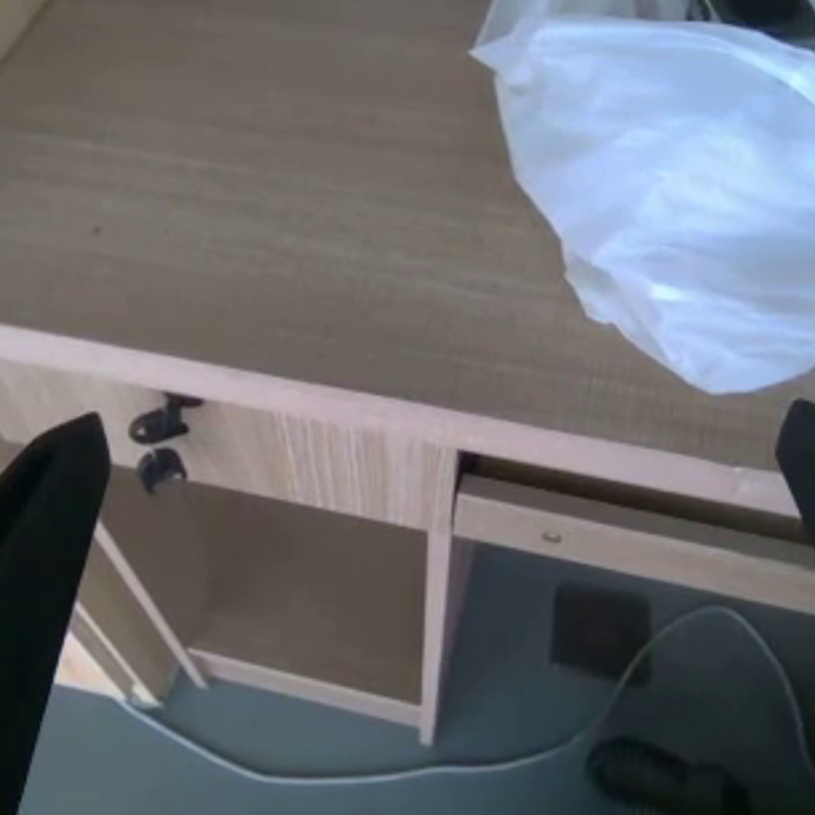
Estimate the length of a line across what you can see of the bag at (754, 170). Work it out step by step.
Physical span ~ 13.1 cm
Edge pixels: (754, 33), (754, 388)
Span in pixels = 388 - 33 = 355 px
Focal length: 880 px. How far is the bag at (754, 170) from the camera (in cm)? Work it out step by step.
Depth = focal length * physical span / span in pixels = 880 * 13.1 / 355 = 32.5 cm
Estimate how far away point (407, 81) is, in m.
0.51
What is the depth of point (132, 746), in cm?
102.3
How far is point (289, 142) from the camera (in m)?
0.49
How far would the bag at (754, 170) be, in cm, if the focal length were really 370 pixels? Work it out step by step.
Depth = focal length * physical span / span in pixels = 370 * 13.1 / 355 = 13.7 cm
